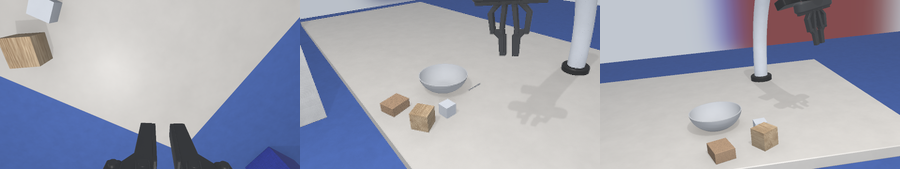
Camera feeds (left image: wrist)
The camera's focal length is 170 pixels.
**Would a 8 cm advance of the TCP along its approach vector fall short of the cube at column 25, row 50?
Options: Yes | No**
Yes

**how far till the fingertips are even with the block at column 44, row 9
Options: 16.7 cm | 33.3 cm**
16.7 cm

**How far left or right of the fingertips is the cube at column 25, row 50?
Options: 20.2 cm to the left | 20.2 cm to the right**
20.2 cm to the left

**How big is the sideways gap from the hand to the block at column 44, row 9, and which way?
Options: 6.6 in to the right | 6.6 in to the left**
6.6 in to the left

